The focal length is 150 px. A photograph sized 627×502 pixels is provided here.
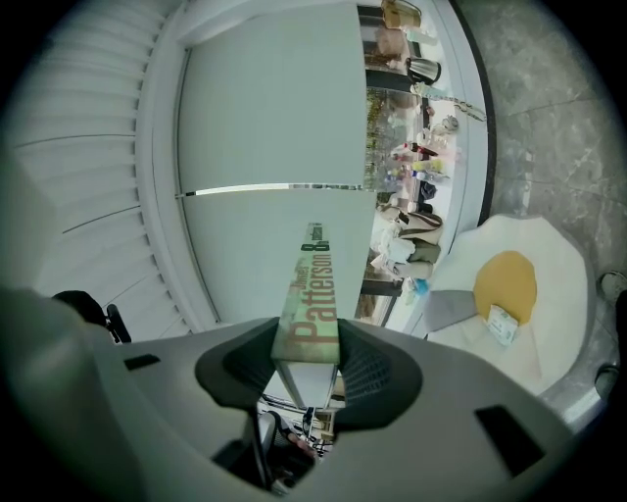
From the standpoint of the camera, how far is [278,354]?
80mm

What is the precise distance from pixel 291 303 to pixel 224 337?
5.4cm

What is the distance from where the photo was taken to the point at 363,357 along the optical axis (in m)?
0.068

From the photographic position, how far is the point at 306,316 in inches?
4.01

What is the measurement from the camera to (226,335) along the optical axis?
68mm

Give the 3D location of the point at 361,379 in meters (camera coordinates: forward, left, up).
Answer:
(0.067, -0.027, -0.077)

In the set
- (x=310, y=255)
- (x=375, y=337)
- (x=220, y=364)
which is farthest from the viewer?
(x=310, y=255)

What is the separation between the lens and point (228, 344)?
60 millimetres

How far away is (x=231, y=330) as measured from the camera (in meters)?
0.074

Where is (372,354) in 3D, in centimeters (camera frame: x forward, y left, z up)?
(6.3, -3.0, -5.4)

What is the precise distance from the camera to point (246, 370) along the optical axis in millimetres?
62

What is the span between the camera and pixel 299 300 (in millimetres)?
112

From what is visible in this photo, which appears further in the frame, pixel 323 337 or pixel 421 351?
pixel 323 337

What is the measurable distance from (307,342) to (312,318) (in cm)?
1.8

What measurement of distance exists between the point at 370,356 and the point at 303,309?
2.25 inches

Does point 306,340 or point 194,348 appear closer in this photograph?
point 194,348

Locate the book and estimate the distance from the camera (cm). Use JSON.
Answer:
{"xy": [316, 285], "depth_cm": 12.2}
